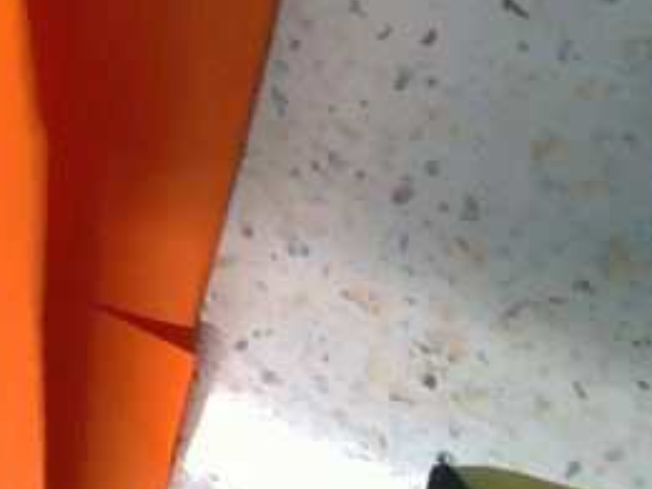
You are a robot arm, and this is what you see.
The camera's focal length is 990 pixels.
1. Of the two, the point at [630, 134] and the point at [204, 252], which one is farther back?
point at [204, 252]
2. Estimate how far from the lens the point at [36, 189] is. Use centimetres. Leave out the unit.
15.2
3. I'd like the distance from the camera to the point at [337, 129]. Use centimetres. Leave out the unit.
14.9
4. Can you tell if the point at [450, 159] is more than 9 cm away from the camera? Return a boolean.
True
5. Checking: how far is the point at [204, 252] from the point at [472, 56]? Use centimetres. Leave out the unit.
5.2
